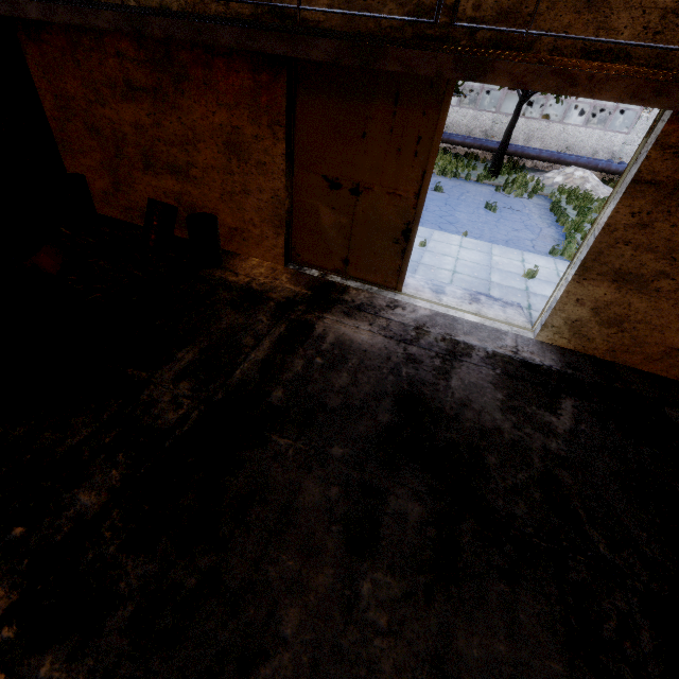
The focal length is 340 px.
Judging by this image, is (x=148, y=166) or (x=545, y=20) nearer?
(x=545, y=20)

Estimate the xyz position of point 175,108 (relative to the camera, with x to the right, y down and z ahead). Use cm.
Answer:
(-325, -457, 673)

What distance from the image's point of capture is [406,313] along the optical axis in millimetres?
6988

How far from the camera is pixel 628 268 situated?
5.54 m

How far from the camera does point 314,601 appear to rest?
3119mm

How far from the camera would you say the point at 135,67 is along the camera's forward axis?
6547mm

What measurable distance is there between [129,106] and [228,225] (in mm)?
2942

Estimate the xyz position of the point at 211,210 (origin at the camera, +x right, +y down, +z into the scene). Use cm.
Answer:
(-293, -296, 779)

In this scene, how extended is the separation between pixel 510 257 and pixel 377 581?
1047 cm

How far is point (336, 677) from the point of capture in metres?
2.75

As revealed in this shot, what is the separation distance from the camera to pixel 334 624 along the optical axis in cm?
301

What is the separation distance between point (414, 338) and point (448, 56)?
13.7ft

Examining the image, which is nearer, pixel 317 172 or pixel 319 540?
pixel 319 540

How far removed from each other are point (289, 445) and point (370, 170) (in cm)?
511

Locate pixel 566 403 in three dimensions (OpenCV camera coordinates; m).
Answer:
(3.64, 1.03, 5.46)

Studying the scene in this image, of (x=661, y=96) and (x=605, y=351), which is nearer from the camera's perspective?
(x=661, y=96)

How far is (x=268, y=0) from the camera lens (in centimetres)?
523

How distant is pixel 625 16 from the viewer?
4090 mm

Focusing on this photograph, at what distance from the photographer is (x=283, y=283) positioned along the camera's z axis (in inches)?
290

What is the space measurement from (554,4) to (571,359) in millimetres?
5310

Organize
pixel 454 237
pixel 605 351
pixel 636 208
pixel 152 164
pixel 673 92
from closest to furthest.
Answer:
pixel 673 92, pixel 636 208, pixel 605 351, pixel 152 164, pixel 454 237

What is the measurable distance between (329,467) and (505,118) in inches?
1072

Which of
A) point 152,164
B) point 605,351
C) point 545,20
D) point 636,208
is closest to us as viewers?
point 545,20
